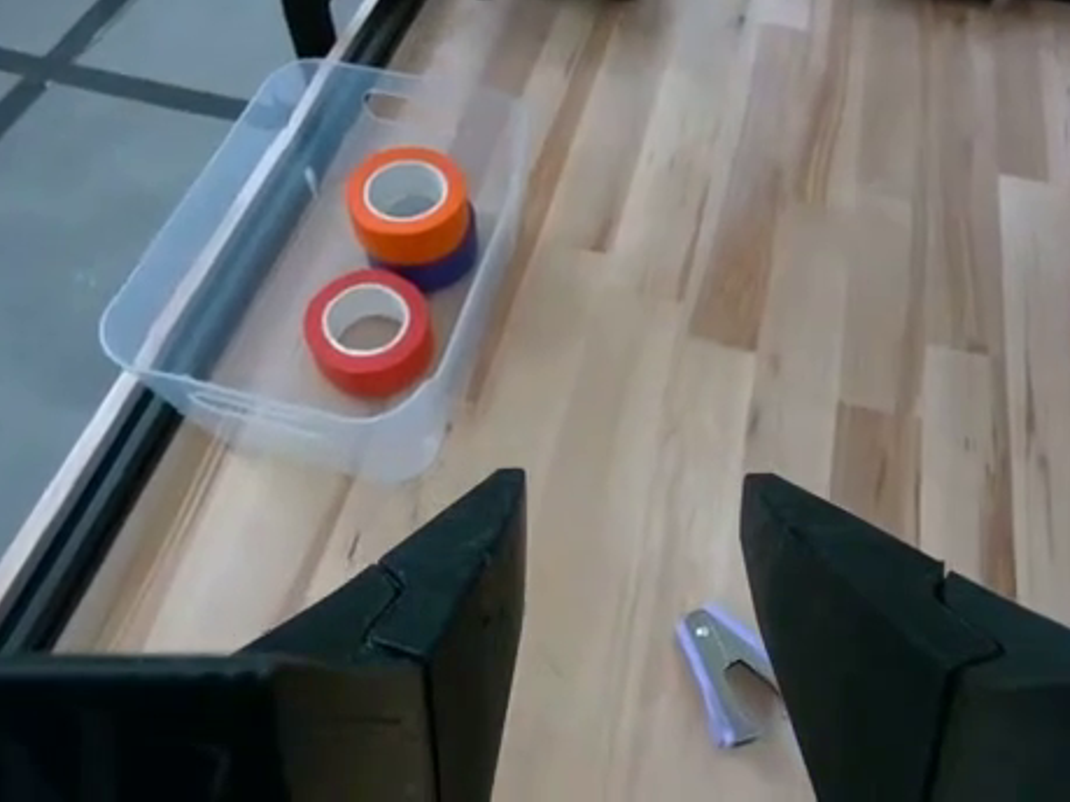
Operator: To drag a cursor across this photo from the red tape roll at (369, 292) to the silvery claw-shaped stapler remover, which way would you move the mouse, left or right?
Robot: right
Operator: Would 'it's to the right of the silvery claw-shaped stapler remover' be a correct hint for locating the orange roll at (406, 187) in this photo?
Robot: no
Operator: In a y-up frame laid over the photo, is the y component of the offset vector from the silvery claw-shaped stapler remover toward the red tape roll at (369, 292) positive or negative?
Robot: positive
Operator: Rotating the picture 90 degrees counterclockwise, which would sit farther left, the orange roll at (406, 187) or the silvery claw-shaped stapler remover?
Robot: the orange roll
Operator: If you had to point to where the red tape roll at (369, 292) isn't, would you point right or left of centre?
Robot: right
